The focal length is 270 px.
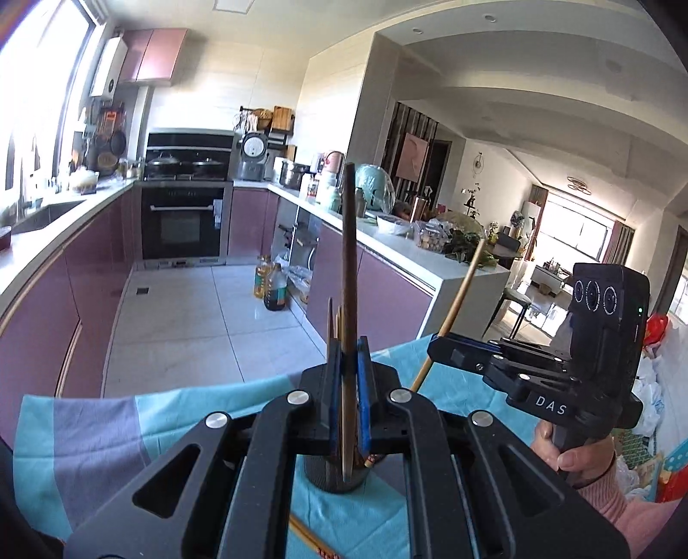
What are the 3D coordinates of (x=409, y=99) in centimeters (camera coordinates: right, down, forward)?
(78.2, -217.2, 264.1)

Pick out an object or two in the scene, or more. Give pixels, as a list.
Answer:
- dark brown chopstick (349,258)

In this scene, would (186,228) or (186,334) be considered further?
(186,228)

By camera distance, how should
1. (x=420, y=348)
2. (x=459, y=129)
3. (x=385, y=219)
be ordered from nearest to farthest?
(x=420, y=348), (x=385, y=219), (x=459, y=129)

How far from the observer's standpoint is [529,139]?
106.43 inches

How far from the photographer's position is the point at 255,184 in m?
2.108

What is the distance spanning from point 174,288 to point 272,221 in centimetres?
103.2

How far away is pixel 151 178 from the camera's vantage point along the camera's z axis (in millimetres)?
1696

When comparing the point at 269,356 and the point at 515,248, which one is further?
the point at 515,248

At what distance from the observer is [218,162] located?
2023 millimetres

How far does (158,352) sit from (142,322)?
328 mm

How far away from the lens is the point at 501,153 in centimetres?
400.4

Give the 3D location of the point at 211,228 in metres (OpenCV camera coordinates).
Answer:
(-1.166, -0.422, 2.083)

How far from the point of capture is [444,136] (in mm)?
3764

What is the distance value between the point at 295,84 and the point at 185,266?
2.167m

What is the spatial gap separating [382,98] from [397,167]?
2062 mm

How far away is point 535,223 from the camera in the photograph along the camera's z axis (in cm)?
437.2

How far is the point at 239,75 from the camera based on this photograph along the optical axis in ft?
6.307
